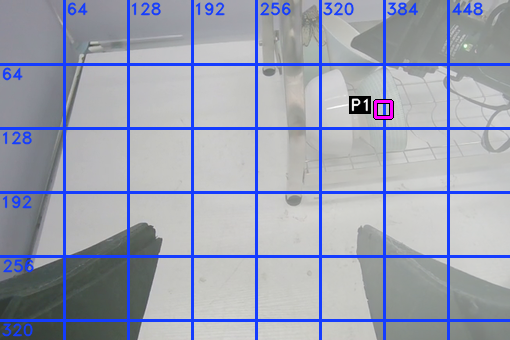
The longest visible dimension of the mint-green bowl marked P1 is 4.0 inches.
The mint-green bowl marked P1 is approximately 1.7 inches in width.
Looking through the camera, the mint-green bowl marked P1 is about 15.9 inches away.
